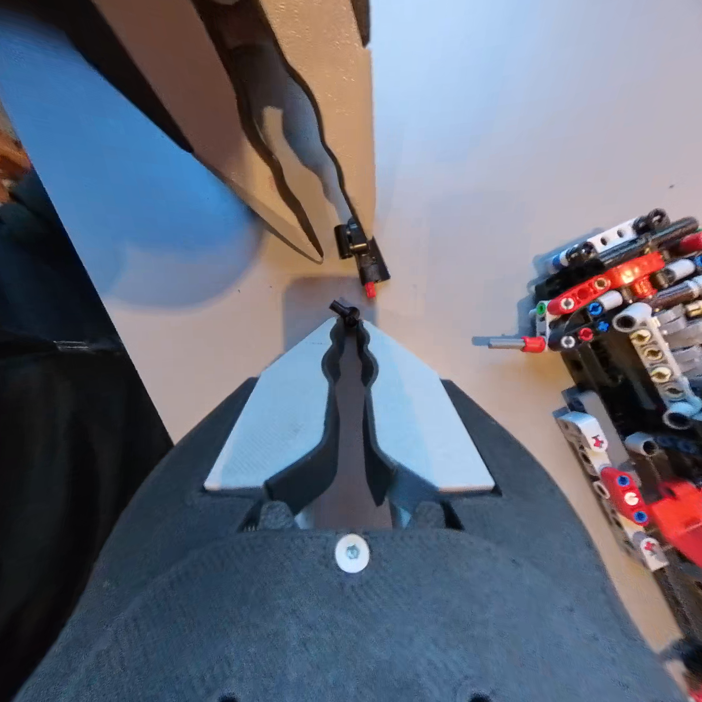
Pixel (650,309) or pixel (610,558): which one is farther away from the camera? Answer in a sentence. It's pixel (610,558).
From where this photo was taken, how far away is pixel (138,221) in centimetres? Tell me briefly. Around 16 centimetres.
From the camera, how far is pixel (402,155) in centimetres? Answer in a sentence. It's 16 centimetres away.
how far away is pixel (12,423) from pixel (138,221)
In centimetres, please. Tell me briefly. approx 12 centimetres
